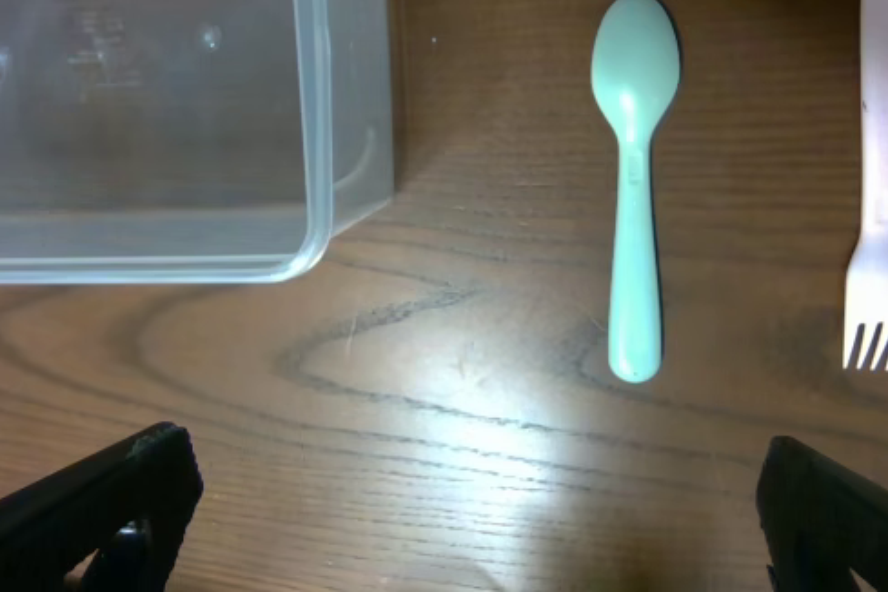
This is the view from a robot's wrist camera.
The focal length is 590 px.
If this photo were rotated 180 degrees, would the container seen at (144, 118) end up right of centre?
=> Yes
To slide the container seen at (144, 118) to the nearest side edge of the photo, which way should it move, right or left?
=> Left
